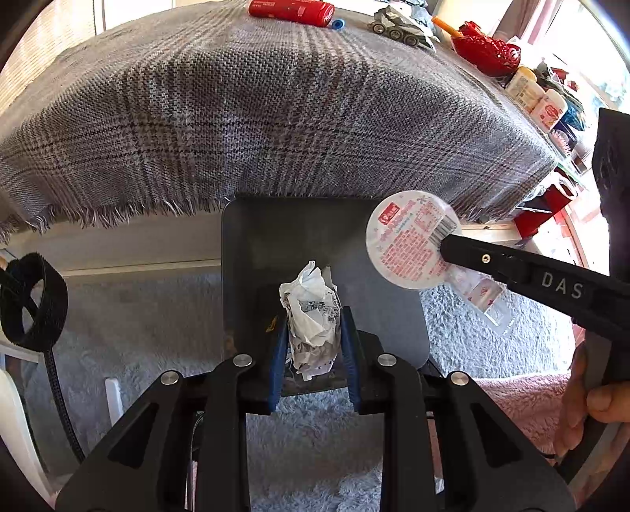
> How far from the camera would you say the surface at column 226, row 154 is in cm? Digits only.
16.9
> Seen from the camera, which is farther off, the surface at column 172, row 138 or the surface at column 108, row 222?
surface at column 108, row 222
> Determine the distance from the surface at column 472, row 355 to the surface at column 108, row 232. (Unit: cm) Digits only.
79.0
